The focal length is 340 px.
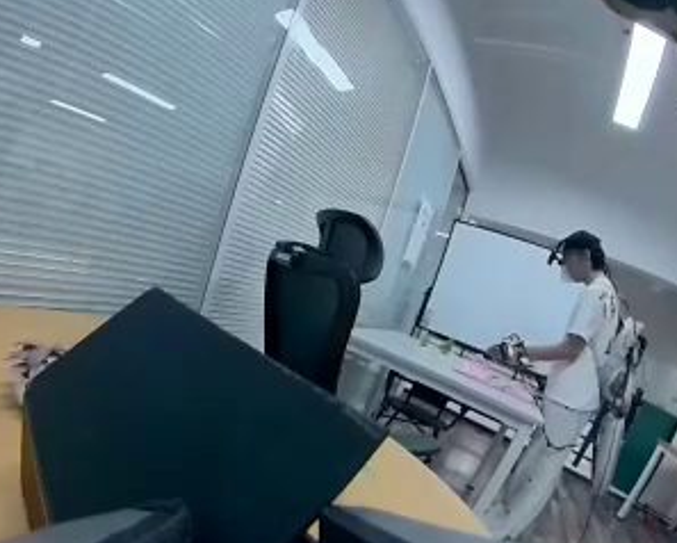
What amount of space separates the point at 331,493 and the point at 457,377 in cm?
150.3

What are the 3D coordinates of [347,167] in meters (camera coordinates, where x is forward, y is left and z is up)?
(1.463, -0.045, 0.432)

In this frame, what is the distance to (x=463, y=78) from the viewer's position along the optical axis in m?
2.56

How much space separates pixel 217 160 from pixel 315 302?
484 millimetres

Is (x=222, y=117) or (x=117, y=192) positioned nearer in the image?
(x=117, y=192)

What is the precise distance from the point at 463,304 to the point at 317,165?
1.80 m

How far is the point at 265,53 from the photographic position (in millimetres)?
957

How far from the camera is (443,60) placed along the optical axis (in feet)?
7.11

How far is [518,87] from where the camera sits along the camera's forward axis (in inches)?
138.22

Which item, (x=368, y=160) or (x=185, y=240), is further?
(x=368, y=160)

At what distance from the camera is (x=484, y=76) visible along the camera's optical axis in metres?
3.03

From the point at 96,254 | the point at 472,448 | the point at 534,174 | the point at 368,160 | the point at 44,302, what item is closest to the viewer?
the point at 44,302

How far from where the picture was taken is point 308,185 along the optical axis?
1.27m

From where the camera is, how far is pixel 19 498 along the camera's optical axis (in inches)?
5.45

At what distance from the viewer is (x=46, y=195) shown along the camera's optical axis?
0.54 metres

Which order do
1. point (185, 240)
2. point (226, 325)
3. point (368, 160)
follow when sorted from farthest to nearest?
point (368, 160)
point (226, 325)
point (185, 240)

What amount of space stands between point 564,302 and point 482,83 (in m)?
1.98

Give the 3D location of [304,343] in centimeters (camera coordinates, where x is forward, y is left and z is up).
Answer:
(83.5, 8.2, -17.7)

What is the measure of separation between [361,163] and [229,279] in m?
0.84

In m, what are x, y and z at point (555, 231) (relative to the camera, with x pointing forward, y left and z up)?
(3.448, -2.209, 0.466)

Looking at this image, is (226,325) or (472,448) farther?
(472,448)

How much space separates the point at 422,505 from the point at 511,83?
13.915 feet

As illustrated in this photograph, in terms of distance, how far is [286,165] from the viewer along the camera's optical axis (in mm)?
1131
